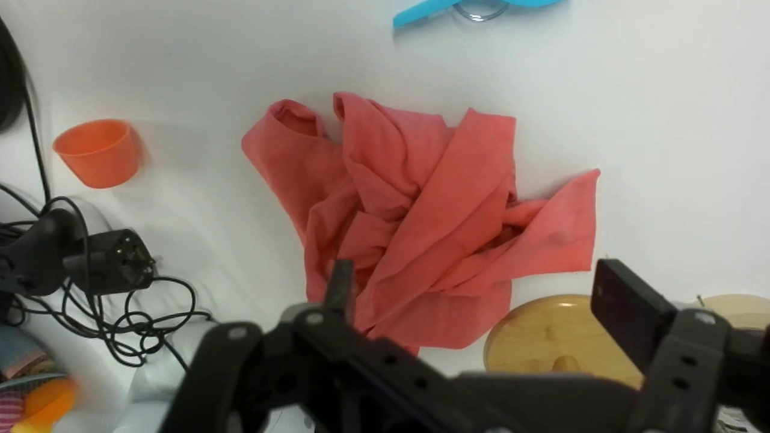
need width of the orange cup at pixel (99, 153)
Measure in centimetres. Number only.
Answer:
6.1
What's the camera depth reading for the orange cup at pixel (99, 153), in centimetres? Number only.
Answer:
36.4
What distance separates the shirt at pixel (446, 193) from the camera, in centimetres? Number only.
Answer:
32.7
